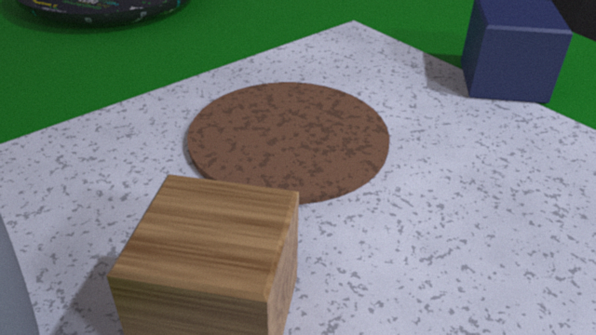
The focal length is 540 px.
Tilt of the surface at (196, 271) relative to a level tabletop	0 deg
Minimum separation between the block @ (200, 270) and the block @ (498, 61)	15.7 cm
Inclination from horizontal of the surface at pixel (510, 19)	0 deg
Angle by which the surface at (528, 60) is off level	90 deg
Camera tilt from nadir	52 deg
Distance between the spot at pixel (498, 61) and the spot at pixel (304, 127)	10.6 cm
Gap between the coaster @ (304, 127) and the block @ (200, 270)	3.7 cm
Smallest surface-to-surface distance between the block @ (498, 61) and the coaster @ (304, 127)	5.6 cm
